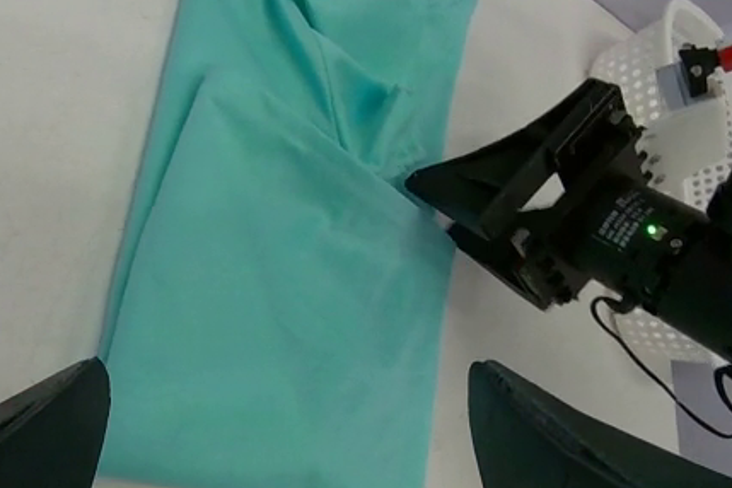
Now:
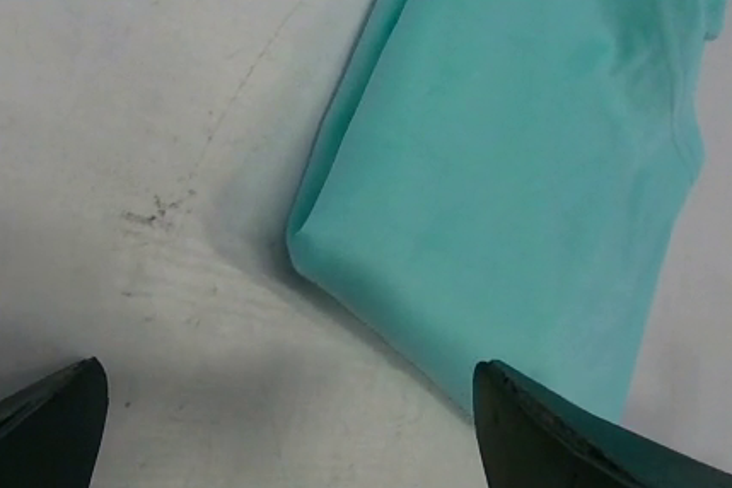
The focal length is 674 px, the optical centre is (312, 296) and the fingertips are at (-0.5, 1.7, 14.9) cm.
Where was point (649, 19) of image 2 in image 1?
[339, 191]
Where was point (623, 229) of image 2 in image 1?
[382, 330]
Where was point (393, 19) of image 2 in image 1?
[127, 274]
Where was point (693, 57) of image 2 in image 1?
[391, 197]
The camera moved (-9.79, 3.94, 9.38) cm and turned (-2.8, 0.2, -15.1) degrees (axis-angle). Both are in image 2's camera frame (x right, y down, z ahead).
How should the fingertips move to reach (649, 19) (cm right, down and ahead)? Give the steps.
In image 1: (339, 191)
Lens distortion: small
Without the rotation = (339, 191) rotated by (2.8, -0.2, 15.1) degrees = (368, 168)
Disparity in x = 368 − 649 = -281 px
Pixels from centre = 368 − 312 = 56 px
Depth = (focal length × move right − pixels from centre × move ahead) / disparity = (674 × (-9.79) − 56 × 9.38) / (-281) = (-6598.46 − 525.28) / (-281) = -7123.74 / (-281) = 25.4 cm
Right of the camera ≈ 12.9 cm
Down from the camera ≈ -10.5 cm
From the fingertips = (right, down, depth) − fingertips = (12.9, -10.5, 25.4) − (-0.5, 1.7, 14.9) = (13.4, -12.2, 10.5) cm
Between the fingers? no
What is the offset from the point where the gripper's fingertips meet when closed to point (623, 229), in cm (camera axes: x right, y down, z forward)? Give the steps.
In image 1: (382, 330)
Lens distortion: small
Without the rotation = (382, 330) rotated by (2.8, -0.2, 15.1) degrees = (373, 314)
Disparity in x = 373 − 623 = -250 px
Pixels from centre = 373 − 312 = 61 px
Depth = (focal length × move right − pixels from centre × move ahead) / disparity = (674 × (-9.79) − 61 × 9.38) / (-250) = (-6598.46 − 572.18) / (-250) = -7170.64 / (-250) = 28.7 cm
Right of the camera ≈ 13.4 cm
Down from the camera ≈ -2.9 cm
From the fingertips = (right, down, depth) − fingertips = (13.4, -2.9, 28.7) − (-0.5, 1.7, 14.9) = (13.9, -4.6, 13.8) cm
Between the fingers? no
